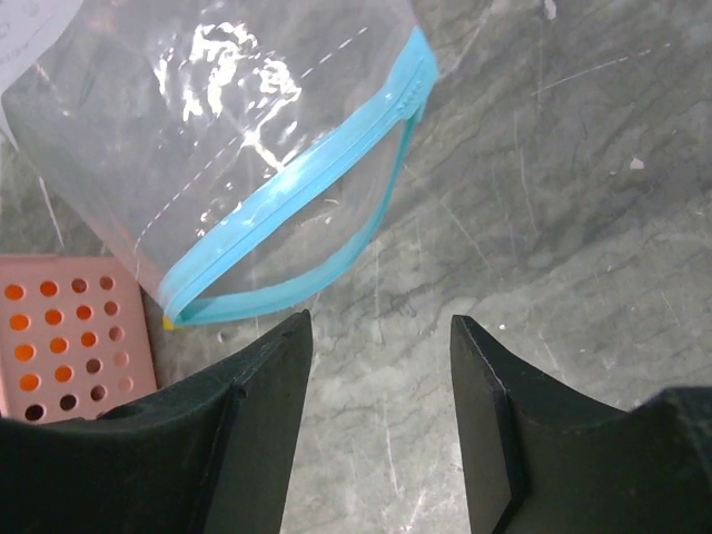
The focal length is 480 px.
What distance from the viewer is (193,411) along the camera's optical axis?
7.6cm

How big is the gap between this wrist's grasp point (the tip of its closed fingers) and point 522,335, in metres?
0.07

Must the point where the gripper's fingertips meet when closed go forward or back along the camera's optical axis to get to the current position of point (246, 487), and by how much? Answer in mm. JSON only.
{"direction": "back", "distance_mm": 60}

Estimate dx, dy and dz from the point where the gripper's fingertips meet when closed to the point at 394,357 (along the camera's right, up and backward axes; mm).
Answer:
(10, -24, -72)

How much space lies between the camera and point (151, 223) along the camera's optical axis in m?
0.16

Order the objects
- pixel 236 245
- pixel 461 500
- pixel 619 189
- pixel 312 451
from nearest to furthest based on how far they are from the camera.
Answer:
pixel 236 245 → pixel 619 189 → pixel 461 500 → pixel 312 451

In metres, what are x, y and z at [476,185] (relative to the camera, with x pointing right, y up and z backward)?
(0.050, 0.034, -0.195)

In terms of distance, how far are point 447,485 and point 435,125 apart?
158mm

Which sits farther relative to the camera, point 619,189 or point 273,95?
point 619,189

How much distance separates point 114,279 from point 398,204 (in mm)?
182

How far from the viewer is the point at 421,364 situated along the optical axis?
0.704 ft

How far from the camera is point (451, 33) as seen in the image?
0.20 metres

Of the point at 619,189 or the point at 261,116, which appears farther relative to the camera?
the point at 619,189

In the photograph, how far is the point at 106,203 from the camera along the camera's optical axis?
0.17m

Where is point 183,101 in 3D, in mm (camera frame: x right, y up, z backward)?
(-49, 47, -143)

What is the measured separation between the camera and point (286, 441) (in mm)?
120

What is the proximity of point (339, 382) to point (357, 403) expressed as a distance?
0.044ft

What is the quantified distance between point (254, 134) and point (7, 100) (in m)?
0.12

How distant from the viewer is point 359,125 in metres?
0.11

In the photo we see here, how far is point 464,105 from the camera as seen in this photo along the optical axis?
0.641 ft

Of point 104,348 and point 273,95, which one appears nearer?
point 273,95

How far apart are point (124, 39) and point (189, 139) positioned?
0.149 ft

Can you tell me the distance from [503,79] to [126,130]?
0.450ft

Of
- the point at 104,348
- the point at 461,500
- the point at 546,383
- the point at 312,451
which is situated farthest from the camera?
the point at 104,348

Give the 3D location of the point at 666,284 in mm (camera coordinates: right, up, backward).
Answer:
(110, -6, -161)

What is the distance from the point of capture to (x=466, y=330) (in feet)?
0.40

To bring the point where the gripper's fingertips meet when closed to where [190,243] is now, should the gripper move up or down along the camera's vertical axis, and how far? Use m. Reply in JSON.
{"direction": "up", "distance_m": 0.025}
